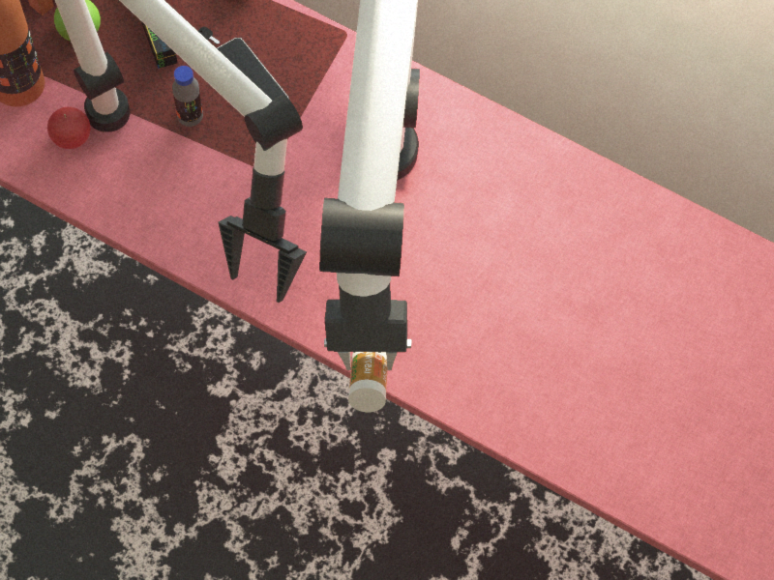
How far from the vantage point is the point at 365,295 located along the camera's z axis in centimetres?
184.4

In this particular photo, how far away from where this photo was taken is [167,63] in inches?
96.97

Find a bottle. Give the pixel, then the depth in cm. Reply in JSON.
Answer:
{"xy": [368, 381], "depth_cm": 195.0}

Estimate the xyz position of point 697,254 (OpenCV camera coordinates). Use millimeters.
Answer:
(506, -58, 2364)

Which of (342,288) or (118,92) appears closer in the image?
(342,288)

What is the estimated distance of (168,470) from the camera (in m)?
2.965

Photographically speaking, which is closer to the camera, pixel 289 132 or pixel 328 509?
pixel 289 132

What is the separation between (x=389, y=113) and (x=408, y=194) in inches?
23.09

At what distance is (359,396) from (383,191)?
311mm

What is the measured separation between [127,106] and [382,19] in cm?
72.4

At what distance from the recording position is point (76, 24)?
220.7 cm

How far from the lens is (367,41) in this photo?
1.815 m

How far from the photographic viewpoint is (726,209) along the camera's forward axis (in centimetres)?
293.0

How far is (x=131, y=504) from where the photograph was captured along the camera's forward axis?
115.45 inches

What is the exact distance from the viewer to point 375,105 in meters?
1.801

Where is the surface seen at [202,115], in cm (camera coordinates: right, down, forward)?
(-30.9, -29.3, 242.9)

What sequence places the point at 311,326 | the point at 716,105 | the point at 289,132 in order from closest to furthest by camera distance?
the point at 289,132 → the point at 311,326 → the point at 716,105

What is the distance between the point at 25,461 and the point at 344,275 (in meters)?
1.371
